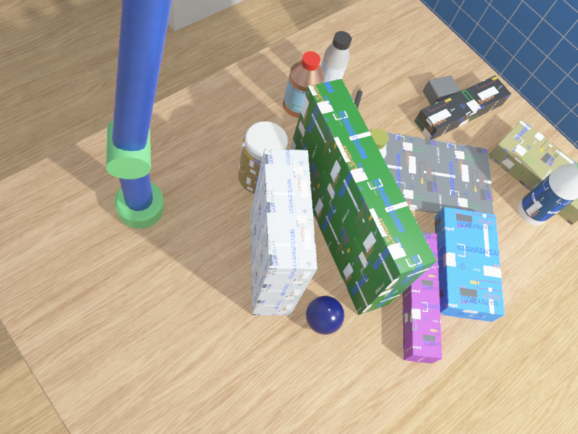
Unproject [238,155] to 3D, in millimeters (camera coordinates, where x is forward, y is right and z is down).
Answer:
(920, -85, -104)

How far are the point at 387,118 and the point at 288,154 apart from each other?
0.375 m

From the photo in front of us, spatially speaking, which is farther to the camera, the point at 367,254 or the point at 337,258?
the point at 337,258

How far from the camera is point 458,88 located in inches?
40.08

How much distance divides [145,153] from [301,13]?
59.27 inches

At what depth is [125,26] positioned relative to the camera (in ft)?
1.625

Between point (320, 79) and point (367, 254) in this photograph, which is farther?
point (320, 79)

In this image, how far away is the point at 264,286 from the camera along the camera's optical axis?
68.4cm

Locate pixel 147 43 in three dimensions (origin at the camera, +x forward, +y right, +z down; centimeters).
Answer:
(50.4, -13.2, -16.2)

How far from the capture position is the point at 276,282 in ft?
2.199

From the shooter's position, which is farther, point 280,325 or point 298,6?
point 298,6

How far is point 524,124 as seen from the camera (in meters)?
0.996

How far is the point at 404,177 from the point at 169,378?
506 mm

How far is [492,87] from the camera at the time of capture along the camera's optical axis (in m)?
1.028

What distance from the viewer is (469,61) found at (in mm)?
1100

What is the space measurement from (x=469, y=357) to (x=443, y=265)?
2.606 feet

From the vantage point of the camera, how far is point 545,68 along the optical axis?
117.9 centimetres
